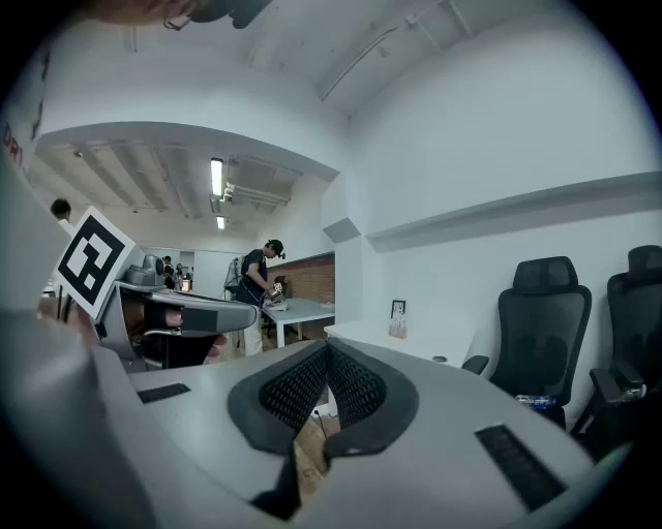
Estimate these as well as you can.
The estimated depth of point x=352, y=316 from the camera is 4.6 ft.
The estimated depth of point x=326, y=213 from the camera is 5.2 ft.
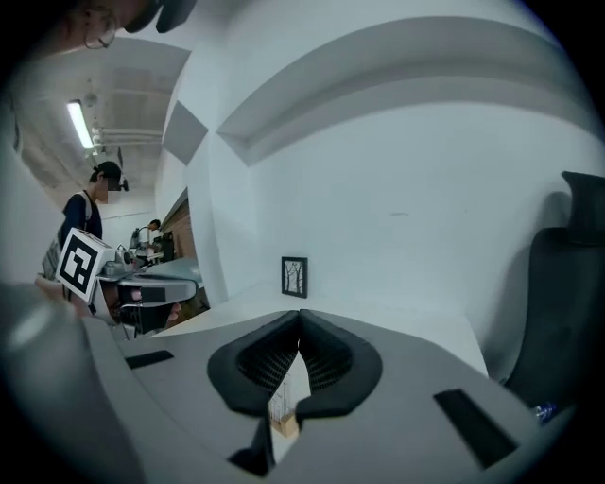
The estimated depth of point x=368, y=267 from the camera is 1.3 ft.
The estimated depth of point x=217, y=150 from the camera is 1.6 ft.
